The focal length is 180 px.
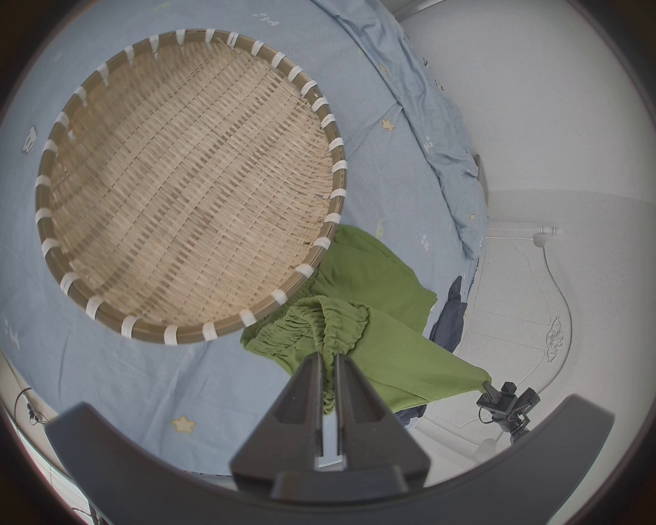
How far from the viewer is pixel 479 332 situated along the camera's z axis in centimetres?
74.5

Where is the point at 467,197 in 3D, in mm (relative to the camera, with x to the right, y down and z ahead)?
(516, -244, 527)

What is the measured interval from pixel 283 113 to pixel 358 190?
0.16 meters

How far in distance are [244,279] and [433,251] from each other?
0.50 metres

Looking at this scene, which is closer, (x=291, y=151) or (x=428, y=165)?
(x=291, y=151)

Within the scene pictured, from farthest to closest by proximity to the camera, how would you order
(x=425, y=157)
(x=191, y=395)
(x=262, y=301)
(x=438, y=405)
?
1. (x=438, y=405)
2. (x=425, y=157)
3. (x=191, y=395)
4. (x=262, y=301)

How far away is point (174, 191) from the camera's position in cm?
13.3

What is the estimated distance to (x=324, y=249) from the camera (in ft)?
0.48

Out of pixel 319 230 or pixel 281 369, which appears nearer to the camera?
pixel 319 230

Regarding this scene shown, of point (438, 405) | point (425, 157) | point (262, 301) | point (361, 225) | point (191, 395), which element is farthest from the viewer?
point (438, 405)

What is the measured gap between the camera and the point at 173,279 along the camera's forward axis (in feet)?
0.42

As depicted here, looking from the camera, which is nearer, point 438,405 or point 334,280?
point 334,280

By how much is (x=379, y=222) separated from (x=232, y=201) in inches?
9.63

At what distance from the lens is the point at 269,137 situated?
0.569 feet

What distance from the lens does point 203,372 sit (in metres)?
0.17

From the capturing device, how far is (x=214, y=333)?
102mm

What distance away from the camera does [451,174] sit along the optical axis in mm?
456

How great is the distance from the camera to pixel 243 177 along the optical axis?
0.17 m

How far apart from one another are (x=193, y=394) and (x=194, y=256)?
0.579 ft

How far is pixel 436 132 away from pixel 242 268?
574 mm

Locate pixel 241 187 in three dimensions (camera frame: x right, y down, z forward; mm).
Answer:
(-95, -82, 173)

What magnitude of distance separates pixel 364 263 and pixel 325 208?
138mm

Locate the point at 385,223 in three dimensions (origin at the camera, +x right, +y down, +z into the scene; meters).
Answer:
(0.108, -0.075, 0.325)
